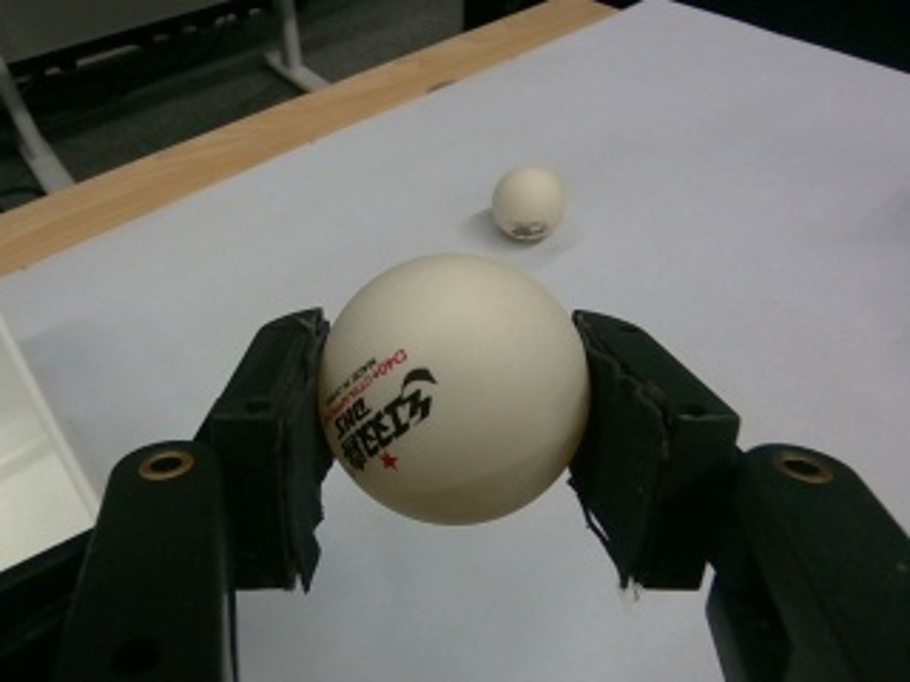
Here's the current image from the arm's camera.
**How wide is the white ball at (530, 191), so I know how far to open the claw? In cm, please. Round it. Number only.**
4

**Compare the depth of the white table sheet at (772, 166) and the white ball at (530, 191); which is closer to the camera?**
white ball

